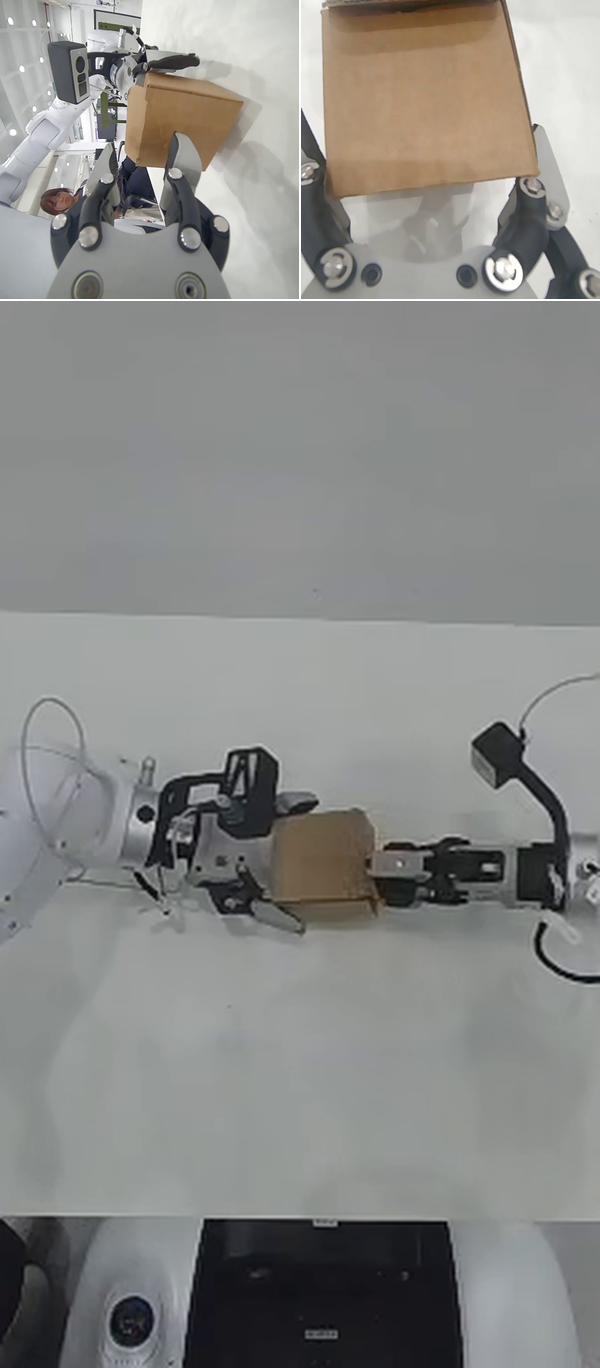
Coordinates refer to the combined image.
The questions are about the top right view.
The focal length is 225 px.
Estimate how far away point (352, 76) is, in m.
0.10
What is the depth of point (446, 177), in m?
0.09
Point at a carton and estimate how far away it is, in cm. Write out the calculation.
Position in the image: (424, 102)
Edges: (323, 100), (522, 78)
Size in pixels = sqrt((522 - 323)^2 + (100 - 78)^2) = 200 px
Real size ≈ 8.6 cm
Depth = focal length * real size / size in pixels = 225 * 8.6 / 200 = 9.7 cm
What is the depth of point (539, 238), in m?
0.07
